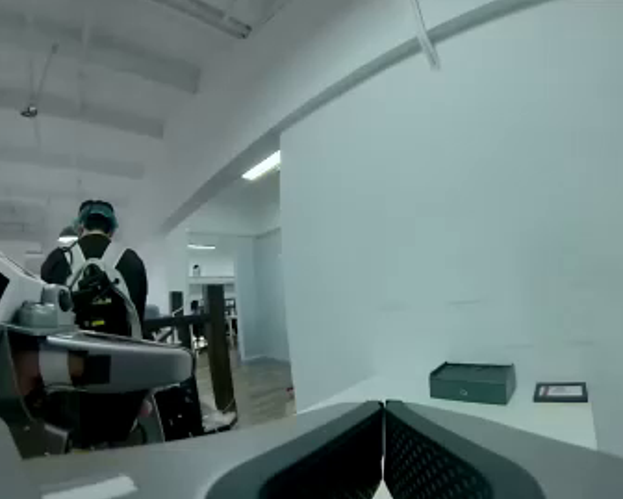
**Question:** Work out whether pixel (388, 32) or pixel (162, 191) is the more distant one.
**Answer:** Pixel (162, 191).

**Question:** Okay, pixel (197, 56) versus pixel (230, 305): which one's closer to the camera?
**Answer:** Pixel (197, 56).

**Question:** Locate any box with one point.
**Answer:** (471, 383)

